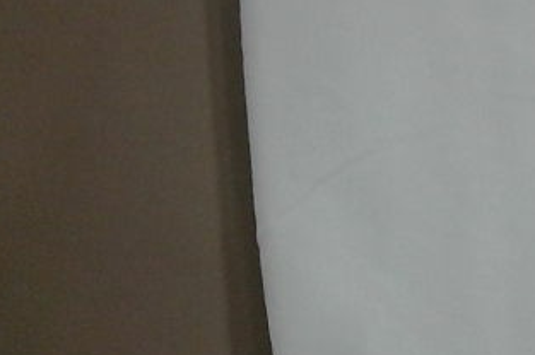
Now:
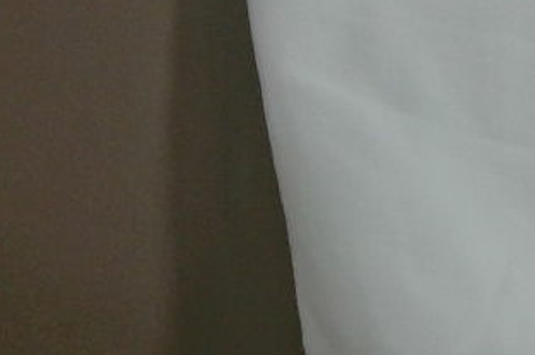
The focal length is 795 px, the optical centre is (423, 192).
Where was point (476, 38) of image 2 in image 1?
out of view
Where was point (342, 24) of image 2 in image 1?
out of view
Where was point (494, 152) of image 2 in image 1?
out of view
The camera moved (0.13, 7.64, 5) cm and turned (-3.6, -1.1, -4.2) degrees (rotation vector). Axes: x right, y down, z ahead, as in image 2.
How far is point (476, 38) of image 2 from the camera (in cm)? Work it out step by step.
Same point in image 1: out of view, so can't triangulate
Depth by eye ≈ 19.4 cm
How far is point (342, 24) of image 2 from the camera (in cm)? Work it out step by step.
Same point in image 1: out of view, so can't triangulate
Depth by eye ≈ 17.9 cm
